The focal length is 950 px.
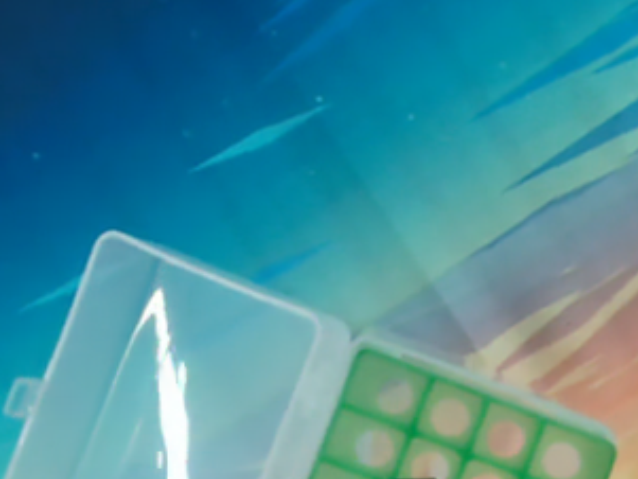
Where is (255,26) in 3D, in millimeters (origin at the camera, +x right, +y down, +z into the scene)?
(-28, -94, 427)

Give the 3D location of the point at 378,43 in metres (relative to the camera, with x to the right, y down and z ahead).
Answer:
(0.026, -0.087, 0.424)

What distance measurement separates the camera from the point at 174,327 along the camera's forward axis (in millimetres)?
425

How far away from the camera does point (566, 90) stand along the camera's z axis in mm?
420

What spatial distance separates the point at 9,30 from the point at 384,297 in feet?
0.668

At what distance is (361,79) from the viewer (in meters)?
0.424

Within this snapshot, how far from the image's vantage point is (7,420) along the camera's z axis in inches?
16.83

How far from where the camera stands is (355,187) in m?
0.423

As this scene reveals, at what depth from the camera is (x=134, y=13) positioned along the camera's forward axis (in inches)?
16.90

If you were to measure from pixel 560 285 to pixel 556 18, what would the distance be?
11.8cm

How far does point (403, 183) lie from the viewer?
1.386ft

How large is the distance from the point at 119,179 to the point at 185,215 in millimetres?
33

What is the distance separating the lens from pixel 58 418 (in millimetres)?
422

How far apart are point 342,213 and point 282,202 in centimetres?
2.7

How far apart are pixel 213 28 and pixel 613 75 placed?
0.179 metres

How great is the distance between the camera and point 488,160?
42.1cm

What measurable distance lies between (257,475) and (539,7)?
0.792 feet

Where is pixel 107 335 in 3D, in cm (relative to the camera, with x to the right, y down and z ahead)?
(-9.3, 4.2, 42.6)
